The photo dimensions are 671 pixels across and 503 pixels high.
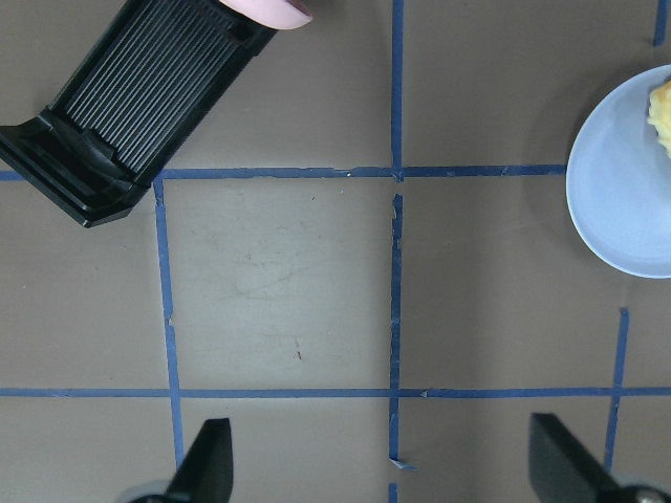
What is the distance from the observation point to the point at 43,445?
1.815 feet

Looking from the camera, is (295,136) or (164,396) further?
(164,396)

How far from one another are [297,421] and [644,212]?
1.389 ft

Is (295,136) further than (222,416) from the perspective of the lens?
No

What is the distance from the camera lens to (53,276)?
0.510m

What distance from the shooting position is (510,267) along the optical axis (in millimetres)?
502

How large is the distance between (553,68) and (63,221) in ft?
1.664

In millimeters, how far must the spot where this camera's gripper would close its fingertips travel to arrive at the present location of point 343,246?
346

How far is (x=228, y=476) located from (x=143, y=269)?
40.7 cm

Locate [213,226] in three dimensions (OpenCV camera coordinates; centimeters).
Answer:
(-12.8, -2.7, 49.7)

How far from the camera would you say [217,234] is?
499 millimetres

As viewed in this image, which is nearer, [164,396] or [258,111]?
[258,111]

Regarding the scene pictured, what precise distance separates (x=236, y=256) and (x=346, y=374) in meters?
0.175

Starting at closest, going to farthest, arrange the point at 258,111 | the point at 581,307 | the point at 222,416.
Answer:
the point at 258,111
the point at 581,307
the point at 222,416

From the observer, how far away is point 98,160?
465 mm

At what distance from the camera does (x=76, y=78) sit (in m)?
0.456

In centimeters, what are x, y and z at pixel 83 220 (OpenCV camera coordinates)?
(-21.8, -2.8, 41.6)

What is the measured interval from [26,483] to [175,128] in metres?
0.452

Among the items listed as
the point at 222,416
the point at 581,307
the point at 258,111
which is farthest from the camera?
the point at 222,416

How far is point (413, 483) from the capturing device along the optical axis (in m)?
0.556

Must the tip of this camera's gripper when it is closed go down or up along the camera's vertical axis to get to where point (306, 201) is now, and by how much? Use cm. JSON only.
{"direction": "up", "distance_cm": 11.0}

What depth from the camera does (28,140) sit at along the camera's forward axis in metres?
0.434

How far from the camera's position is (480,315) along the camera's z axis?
1.684 ft

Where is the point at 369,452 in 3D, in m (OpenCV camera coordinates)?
(0.035, 0.224, 0.549)

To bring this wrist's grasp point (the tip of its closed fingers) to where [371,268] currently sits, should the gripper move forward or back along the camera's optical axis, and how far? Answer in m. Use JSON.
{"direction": "forward", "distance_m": 0.344}

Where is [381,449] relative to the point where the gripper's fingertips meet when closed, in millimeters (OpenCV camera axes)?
(36, 163, 387)

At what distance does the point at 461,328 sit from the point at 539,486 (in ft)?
1.264
